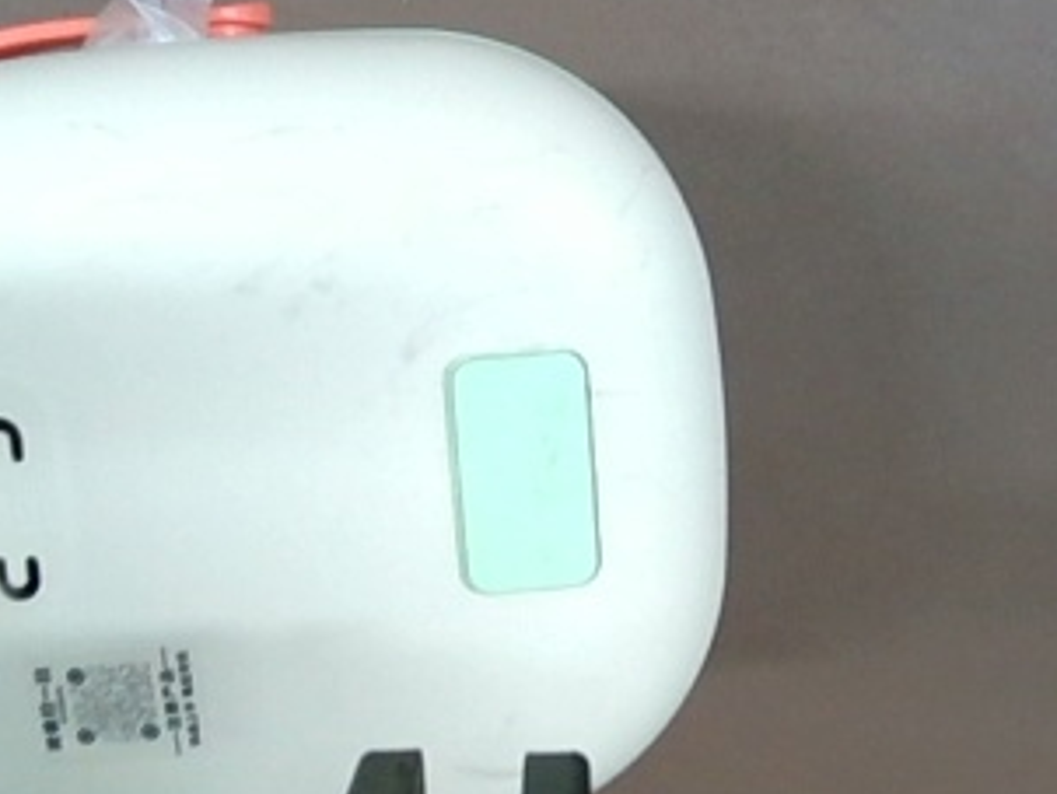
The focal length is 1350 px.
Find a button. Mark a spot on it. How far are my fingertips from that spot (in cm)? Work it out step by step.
Where the fingertips would meet: at (487, 791), depth ≈ 15.5 cm
Button: at (523, 473), depth ≈ 24.4 cm
Forward = object depth - fingertip depth = 24.4 - 15.5 = 8.9 cm
Right of the fingertips ≈ 0.1 cm
Down from the fingertips ≈ -2.7 cm
Distance = √(forward² + right² + down²) = √(8.9² + 0.1² + (-2.7)²) = 9.3 cm
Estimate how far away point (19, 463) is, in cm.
24.1
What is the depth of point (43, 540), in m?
0.244
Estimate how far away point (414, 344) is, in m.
0.239
